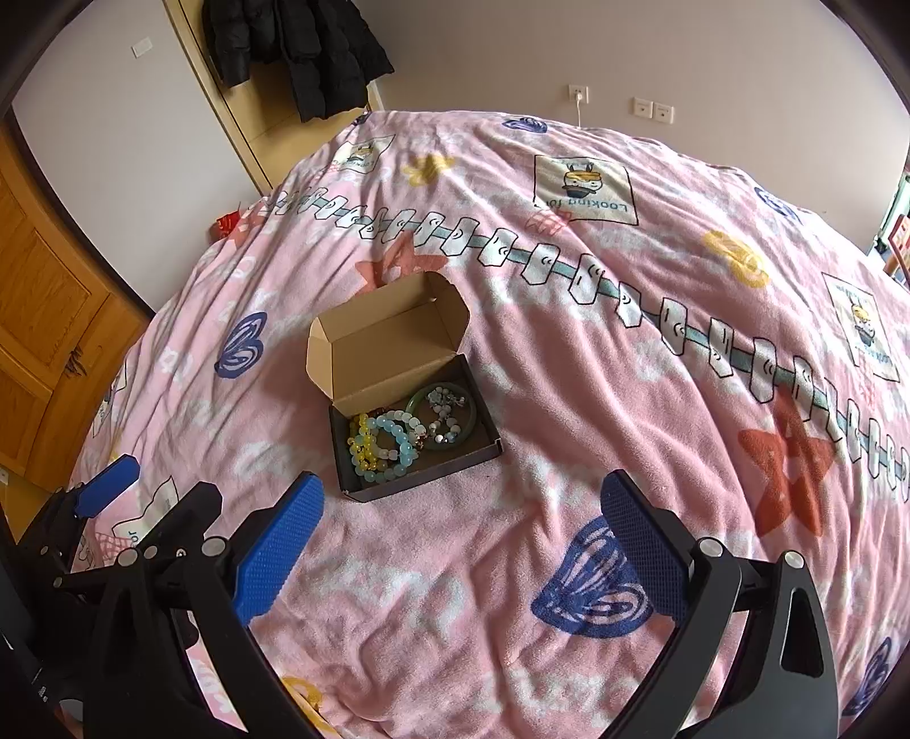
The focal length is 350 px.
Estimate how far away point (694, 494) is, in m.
0.252
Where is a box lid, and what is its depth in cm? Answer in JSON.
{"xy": [393, 335], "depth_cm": 39.1}
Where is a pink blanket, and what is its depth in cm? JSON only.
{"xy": [671, 324], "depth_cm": 34.3}
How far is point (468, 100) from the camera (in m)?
1.407
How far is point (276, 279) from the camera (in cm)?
51.4
